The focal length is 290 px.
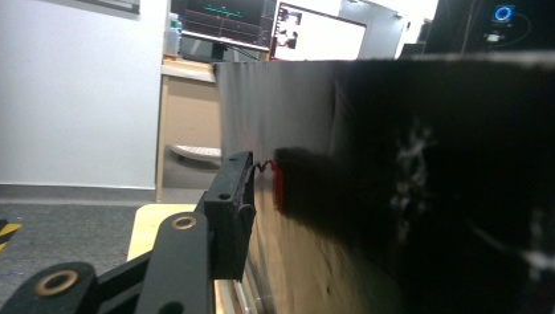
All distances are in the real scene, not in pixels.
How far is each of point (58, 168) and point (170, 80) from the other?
68.3 cm

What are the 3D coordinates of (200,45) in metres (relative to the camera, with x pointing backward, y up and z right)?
(-1.755, 0.681, -0.470)

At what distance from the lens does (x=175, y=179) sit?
1.777m

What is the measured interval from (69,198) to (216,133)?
0.789 metres

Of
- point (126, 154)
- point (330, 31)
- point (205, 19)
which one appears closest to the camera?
point (126, 154)

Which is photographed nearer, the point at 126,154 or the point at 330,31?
the point at 126,154

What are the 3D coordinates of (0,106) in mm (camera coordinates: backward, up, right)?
(-1207, 213, -1169)

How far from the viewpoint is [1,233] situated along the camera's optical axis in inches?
44.77

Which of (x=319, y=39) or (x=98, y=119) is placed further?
(x=319, y=39)

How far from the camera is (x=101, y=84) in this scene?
128.0cm

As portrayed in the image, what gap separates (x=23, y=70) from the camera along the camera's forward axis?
118.2cm

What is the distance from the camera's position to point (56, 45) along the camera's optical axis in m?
1.181

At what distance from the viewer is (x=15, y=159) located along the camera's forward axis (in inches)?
51.06

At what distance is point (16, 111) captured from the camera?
4.038 feet

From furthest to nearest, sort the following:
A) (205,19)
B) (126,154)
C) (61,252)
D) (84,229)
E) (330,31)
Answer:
(330,31), (205,19), (126,154), (84,229), (61,252)

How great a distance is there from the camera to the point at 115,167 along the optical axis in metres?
1.436

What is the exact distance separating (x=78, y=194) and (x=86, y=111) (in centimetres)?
42.3

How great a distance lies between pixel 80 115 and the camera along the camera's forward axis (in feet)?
4.274

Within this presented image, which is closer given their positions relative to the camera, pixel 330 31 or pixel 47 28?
pixel 47 28

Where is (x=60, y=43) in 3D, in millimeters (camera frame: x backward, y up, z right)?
(-1181, 472, -899)

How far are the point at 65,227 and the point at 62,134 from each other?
421 millimetres

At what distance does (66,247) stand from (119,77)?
0.746 metres

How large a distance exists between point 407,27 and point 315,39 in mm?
1480
